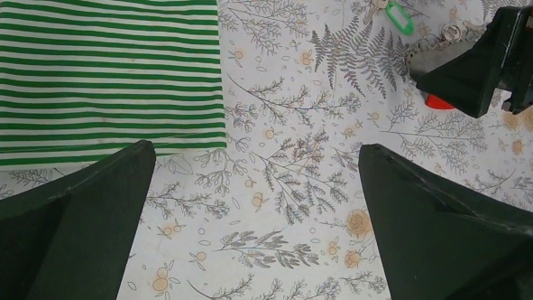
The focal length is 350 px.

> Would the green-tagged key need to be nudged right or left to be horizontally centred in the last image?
left
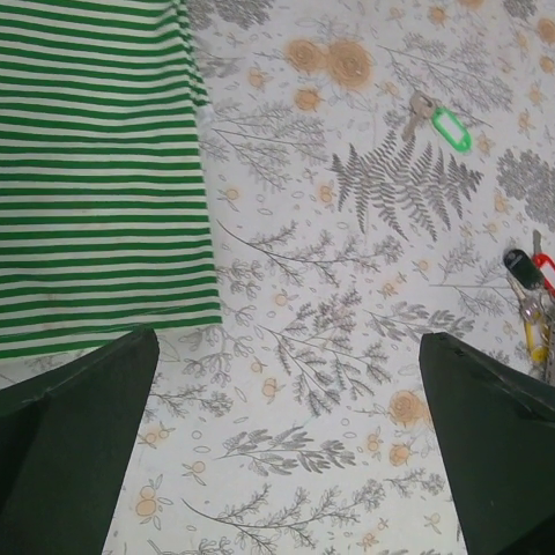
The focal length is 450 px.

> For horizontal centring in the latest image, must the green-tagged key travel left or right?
left
